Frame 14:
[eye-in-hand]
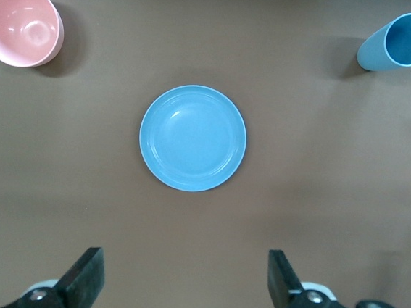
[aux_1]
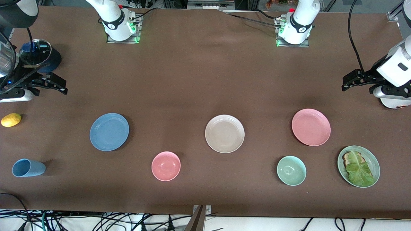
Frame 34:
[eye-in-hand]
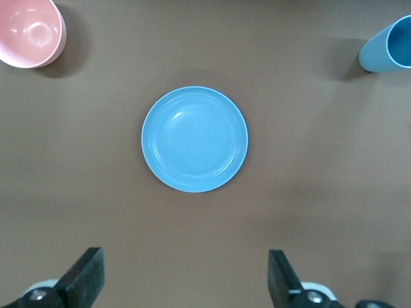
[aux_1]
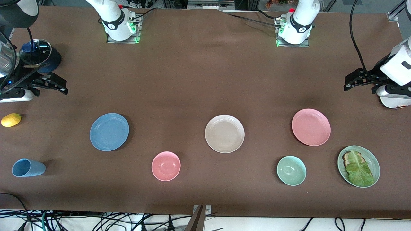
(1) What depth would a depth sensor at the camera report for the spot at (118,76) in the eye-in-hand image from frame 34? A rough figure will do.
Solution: 0.54 m.
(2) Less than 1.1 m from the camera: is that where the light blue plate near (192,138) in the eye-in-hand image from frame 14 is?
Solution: Yes.
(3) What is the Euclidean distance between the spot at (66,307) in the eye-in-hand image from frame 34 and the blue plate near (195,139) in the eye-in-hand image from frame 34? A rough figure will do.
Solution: 0.44 m.
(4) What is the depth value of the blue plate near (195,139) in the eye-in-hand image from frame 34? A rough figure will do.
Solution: 0.55 m.
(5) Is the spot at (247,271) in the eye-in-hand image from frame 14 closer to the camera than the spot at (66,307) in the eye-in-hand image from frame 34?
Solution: No.
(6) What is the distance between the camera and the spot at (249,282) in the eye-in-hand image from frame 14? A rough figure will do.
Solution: 0.58 m.
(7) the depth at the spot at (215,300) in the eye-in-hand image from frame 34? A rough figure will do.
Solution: 0.59 m.
